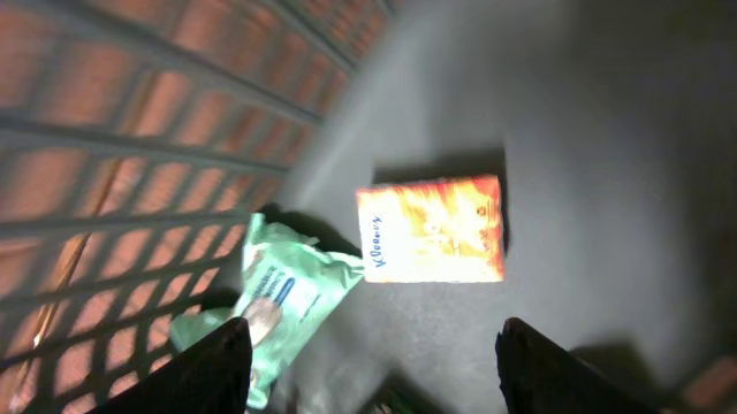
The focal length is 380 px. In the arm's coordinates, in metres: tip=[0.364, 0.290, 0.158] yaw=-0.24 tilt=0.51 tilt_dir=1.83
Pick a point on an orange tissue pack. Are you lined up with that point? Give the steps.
Orange tissue pack: pixel (432, 228)
Where the gripper would land: (419, 271)
Offset right in the picture ≈ 0.007 m
Offset up in the picture ≈ 0.022 m
Picture right, in the arm's axes = (cos(yaw), sin(yaw)) = (cos(-0.24), sin(-0.24)) = (0.971, -0.238)
Picture up, in the arm's axes = (-sin(yaw), cos(yaw)) = (0.238, 0.971)
Move = offset right × picture right + offset up × picture up = 0.007 × (0.971, -0.238) + 0.022 × (0.238, 0.971) = (0.012, 0.020) m
New position = tip + move = (0.364, 0.290) + (0.012, 0.020) = (0.376, 0.310) m
Length of the move = √(0.012² + 0.020²) = 0.023 m
Lined up (within 0.02 m)? 0.023 ≥ 0.02, so no
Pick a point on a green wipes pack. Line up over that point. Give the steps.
Green wipes pack: pixel (276, 292)
Where the gripper would land: (419, 271)
Offset right in the picture ≈ -0.080 m
Offset up in the picture ≈ -0.018 m
Picture right, in the arm's axes = (cos(yaw), sin(yaw)) = (cos(-0.24), sin(-0.24)) = (0.971, -0.238)
Picture up, in the arm's axes = (-sin(yaw), cos(yaw)) = (0.238, 0.971)
Move = offset right × picture right + offset up × picture up = -0.080 × (0.971, -0.238) + (-0.018) × (0.238, 0.971) = (-0.082, 0.002) m
New position = tip + move = (0.364, 0.290) + (-0.082, 0.002) = (0.282, 0.292) m
Length of the move = √((-0.082)² + 0.002²) = 0.082 m
Lined up to begin with (within 0.02 m)? 0.082 ≥ 0.02, so no
